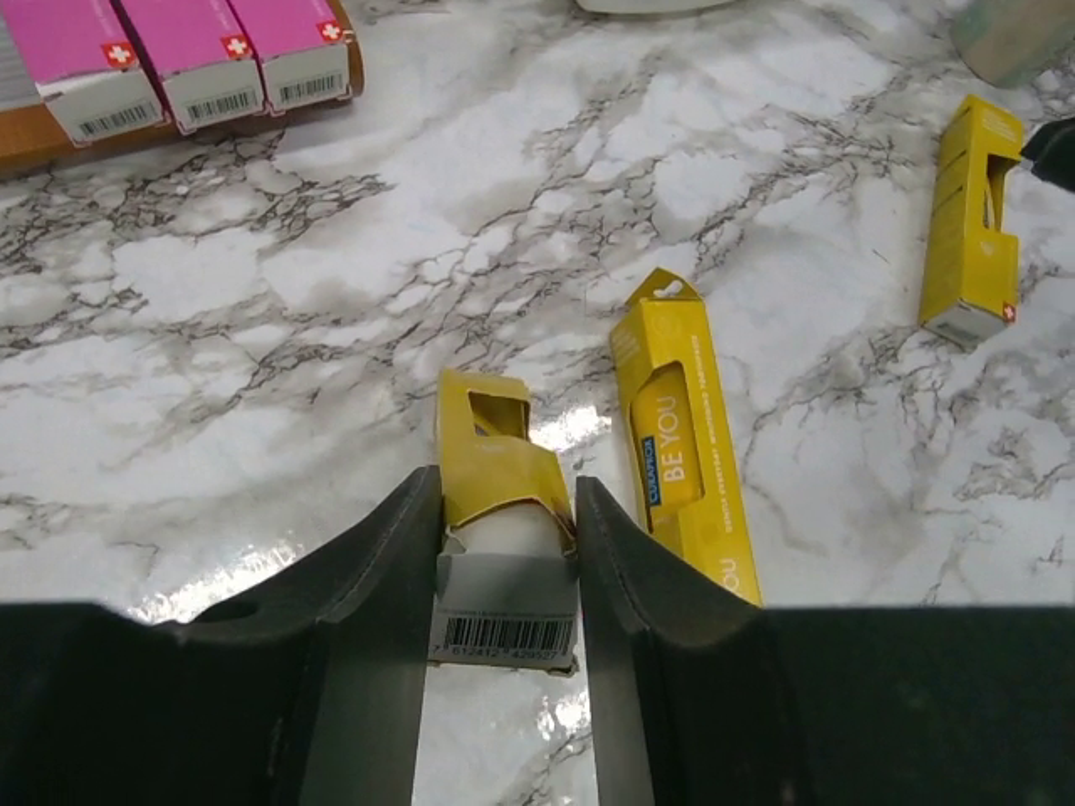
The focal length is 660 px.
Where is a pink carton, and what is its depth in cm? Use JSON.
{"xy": [73, 42], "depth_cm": 23.7}
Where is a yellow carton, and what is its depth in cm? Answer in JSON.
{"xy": [662, 343], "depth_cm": 29.1}
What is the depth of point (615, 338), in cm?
32.0
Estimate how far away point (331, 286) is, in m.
0.298
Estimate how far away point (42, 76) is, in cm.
23.0
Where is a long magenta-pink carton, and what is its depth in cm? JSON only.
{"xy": [199, 51], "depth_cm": 24.9}
